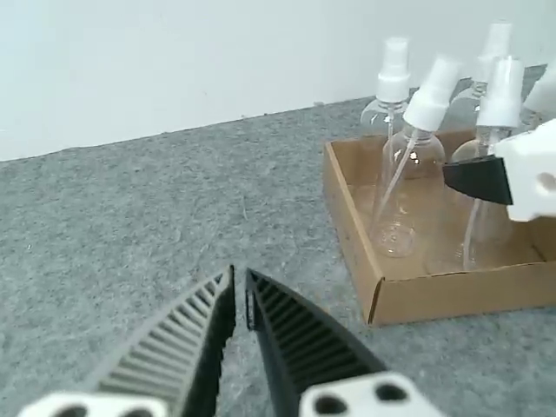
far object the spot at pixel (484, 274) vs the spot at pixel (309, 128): the spot at pixel (309, 128)
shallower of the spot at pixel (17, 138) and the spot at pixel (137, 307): the spot at pixel (137, 307)
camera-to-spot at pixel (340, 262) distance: 33 centimeters
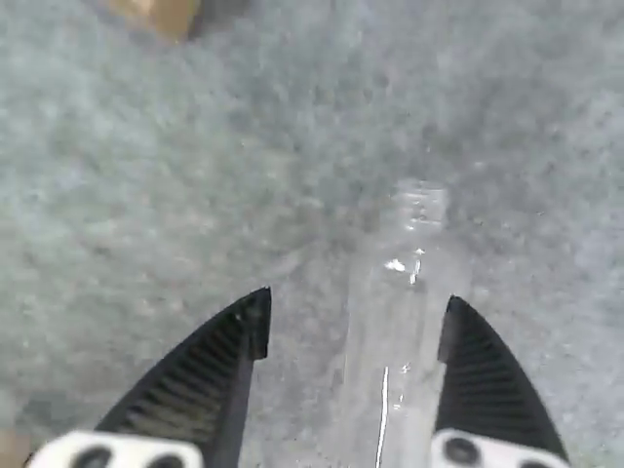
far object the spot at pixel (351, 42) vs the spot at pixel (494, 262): the spot at pixel (494, 262)
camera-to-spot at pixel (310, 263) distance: 18 centimeters
